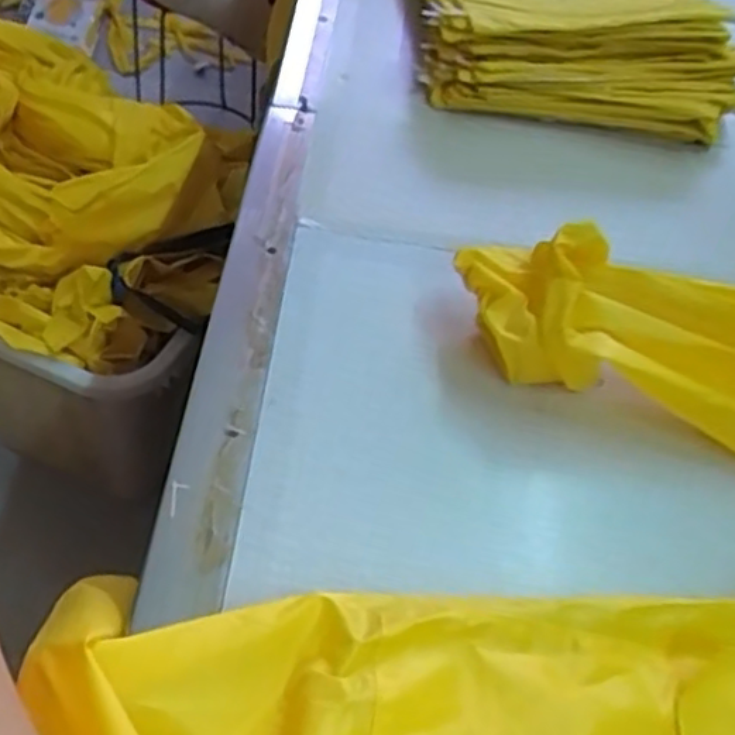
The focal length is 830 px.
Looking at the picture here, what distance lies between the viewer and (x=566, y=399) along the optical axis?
598 millimetres

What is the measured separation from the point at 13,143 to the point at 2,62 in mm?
154

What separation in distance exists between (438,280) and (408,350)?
7.4 centimetres

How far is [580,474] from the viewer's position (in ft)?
1.86

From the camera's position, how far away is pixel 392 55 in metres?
0.86

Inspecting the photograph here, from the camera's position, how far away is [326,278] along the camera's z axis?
65.0cm

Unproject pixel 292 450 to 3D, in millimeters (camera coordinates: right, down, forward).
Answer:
(-51, 56, 550)

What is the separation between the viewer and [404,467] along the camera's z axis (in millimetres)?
560

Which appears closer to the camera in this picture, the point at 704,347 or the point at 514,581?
the point at 514,581

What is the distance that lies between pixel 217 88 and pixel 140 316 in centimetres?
122.6

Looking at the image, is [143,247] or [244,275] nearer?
[244,275]

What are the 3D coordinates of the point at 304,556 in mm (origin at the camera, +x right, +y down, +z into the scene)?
(-39, 115, 499)

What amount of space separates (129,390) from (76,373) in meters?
0.07

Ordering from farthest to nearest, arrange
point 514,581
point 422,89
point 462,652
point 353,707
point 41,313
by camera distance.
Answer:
point 41,313 → point 422,89 → point 514,581 → point 462,652 → point 353,707

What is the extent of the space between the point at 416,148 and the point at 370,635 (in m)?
0.49

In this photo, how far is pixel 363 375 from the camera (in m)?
0.60

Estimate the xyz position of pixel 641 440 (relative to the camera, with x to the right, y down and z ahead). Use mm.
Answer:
(185, 51, 589)

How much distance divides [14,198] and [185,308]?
1.128 ft

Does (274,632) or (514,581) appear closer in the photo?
(274,632)

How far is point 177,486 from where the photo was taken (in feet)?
1.66

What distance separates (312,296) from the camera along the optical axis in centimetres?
63.5

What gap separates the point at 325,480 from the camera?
0.54 meters

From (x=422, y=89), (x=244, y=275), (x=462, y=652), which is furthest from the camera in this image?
(x=422, y=89)
